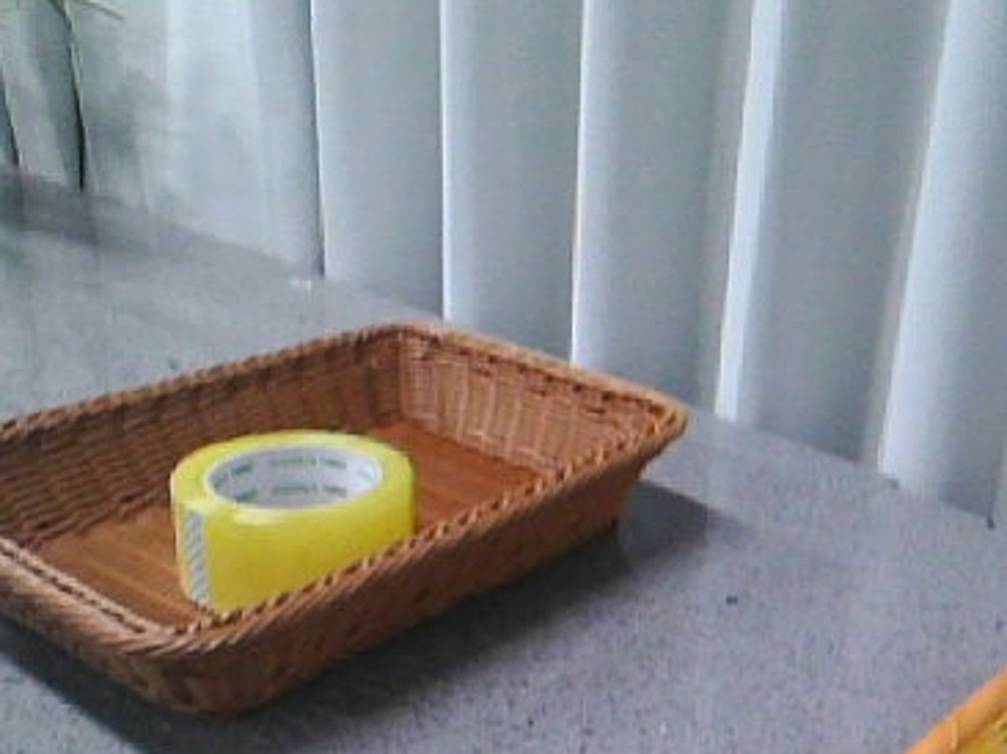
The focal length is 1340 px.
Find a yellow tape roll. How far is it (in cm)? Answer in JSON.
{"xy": [260, 524], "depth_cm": 59.5}
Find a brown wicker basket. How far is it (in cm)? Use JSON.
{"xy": [529, 447], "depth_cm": 78.8}
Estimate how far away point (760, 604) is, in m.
0.69
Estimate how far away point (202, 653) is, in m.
0.51
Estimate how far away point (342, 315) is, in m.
1.06
